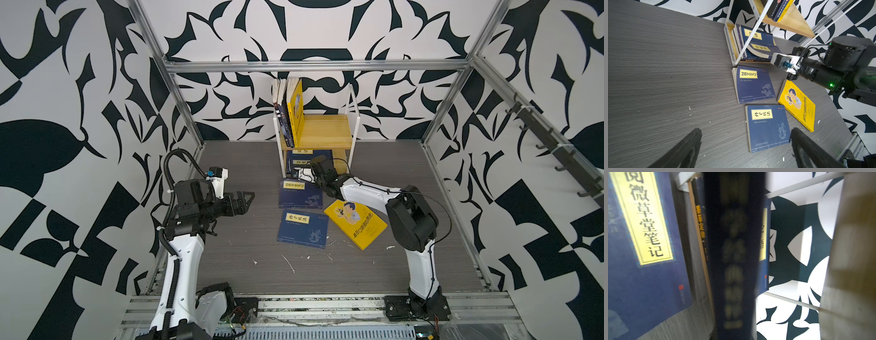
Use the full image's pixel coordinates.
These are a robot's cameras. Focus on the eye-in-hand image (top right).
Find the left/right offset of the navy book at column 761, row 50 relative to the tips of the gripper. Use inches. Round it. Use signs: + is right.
+3

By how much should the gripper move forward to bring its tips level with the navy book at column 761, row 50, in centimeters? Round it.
33

